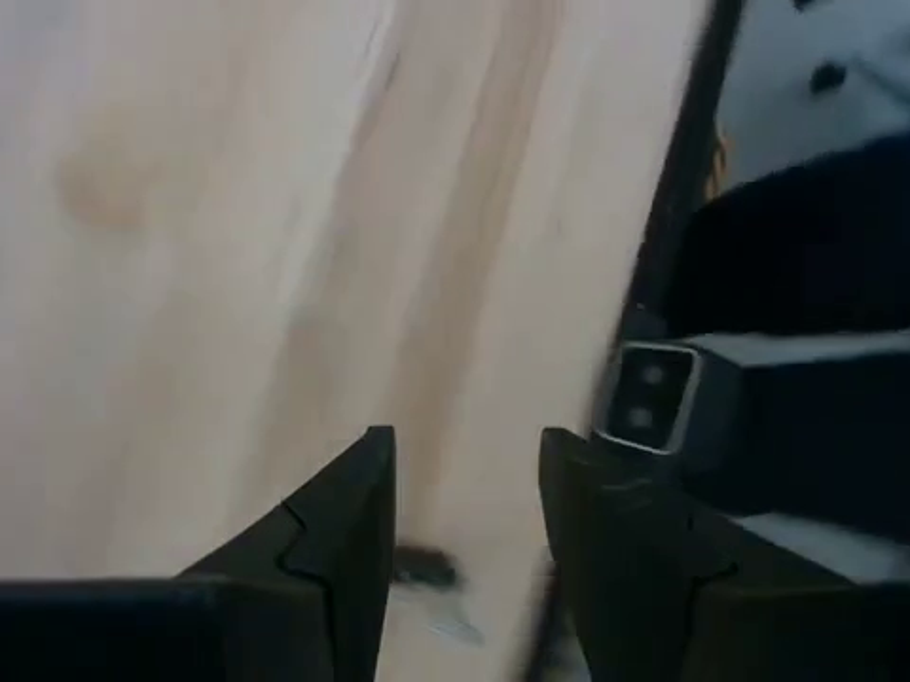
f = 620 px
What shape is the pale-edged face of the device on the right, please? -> It is roughly a square with slightly rounded corners.
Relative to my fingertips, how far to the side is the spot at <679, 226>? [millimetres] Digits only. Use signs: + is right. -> 118
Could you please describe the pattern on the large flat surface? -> It has streaky, wood-like grain running along it, with a blurry darker spot near the upper left.
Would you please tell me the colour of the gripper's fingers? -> Black
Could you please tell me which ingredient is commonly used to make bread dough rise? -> Yeast
